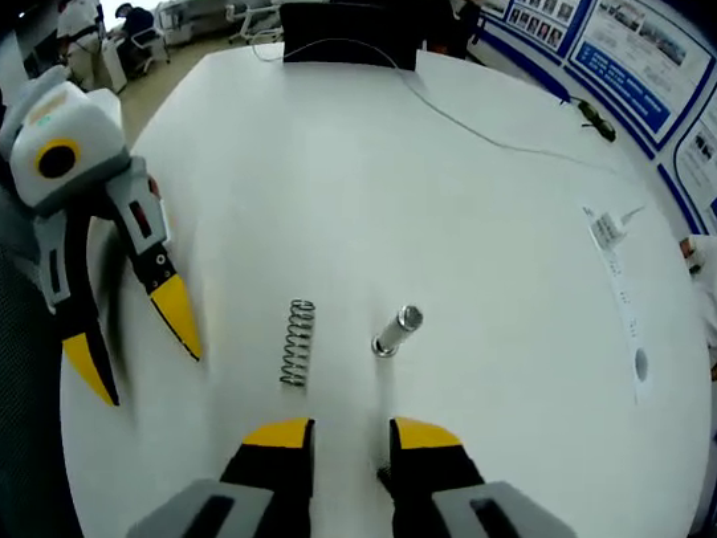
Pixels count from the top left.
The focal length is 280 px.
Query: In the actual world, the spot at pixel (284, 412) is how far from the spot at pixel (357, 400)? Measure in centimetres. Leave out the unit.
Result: 4.5
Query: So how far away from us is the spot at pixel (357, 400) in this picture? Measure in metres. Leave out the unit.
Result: 0.154
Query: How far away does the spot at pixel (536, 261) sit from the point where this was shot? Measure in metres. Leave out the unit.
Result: 0.223
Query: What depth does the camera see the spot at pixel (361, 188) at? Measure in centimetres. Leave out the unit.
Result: 23.3
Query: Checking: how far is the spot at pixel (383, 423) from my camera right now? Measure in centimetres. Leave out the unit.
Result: 14.9
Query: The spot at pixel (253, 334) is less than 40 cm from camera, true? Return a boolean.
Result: True
